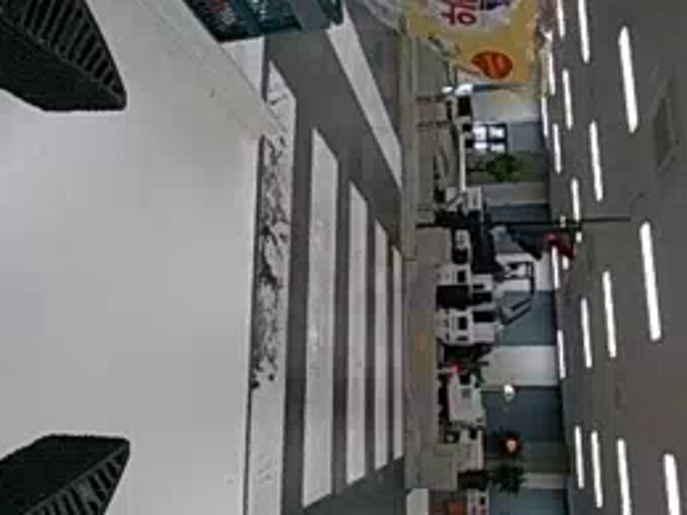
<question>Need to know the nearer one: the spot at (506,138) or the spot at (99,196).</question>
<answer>spot at (99,196)</answer>
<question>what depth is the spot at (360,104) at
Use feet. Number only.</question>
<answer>16.2</answer>
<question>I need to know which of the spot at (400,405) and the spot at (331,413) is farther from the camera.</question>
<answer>spot at (400,405)</answer>
